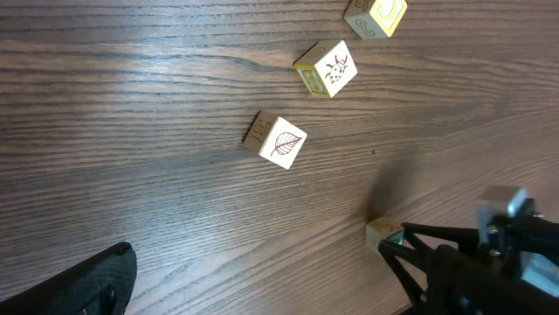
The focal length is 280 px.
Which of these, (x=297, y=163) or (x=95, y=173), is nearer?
(x=95, y=173)

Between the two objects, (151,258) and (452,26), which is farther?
(452,26)

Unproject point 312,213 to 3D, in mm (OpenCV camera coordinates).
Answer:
(31, 55, 280)

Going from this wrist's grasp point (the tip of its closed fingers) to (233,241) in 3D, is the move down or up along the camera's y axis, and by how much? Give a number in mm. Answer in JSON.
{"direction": "down", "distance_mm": 38}

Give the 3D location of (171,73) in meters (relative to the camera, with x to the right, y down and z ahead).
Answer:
(-0.071, -0.054, 0.183)

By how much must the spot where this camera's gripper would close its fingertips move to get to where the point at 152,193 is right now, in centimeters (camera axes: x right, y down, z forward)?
(-9.0, -0.9, 10.4)

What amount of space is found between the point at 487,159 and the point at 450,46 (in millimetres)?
210

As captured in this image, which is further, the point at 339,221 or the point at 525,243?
the point at 339,221

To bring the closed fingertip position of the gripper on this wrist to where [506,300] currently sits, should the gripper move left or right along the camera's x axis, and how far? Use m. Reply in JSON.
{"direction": "right", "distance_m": 0.050}

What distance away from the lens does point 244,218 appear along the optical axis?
0.797 feet

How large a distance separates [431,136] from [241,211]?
243 mm

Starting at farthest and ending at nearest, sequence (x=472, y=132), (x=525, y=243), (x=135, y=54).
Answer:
1. (x=472, y=132)
2. (x=525, y=243)
3. (x=135, y=54)

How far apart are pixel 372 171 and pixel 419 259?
0.312ft

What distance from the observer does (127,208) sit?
19.5 cm

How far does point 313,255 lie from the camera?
0.980 ft

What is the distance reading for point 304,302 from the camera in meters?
0.315

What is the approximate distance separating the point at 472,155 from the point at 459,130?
0.061 m

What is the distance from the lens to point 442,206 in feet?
1.302

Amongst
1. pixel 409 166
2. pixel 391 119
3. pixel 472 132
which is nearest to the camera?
pixel 391 119

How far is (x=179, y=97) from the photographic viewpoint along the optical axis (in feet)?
0.622

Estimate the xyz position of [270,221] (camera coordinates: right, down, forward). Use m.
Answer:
(-0.009, 0.057, 0.258)

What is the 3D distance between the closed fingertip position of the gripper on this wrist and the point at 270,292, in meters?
0.215

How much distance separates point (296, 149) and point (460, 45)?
0.247m

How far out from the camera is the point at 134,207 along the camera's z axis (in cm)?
19.7

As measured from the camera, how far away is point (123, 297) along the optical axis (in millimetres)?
88

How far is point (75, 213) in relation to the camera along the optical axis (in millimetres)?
180

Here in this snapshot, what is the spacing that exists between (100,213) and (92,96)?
7.6cm
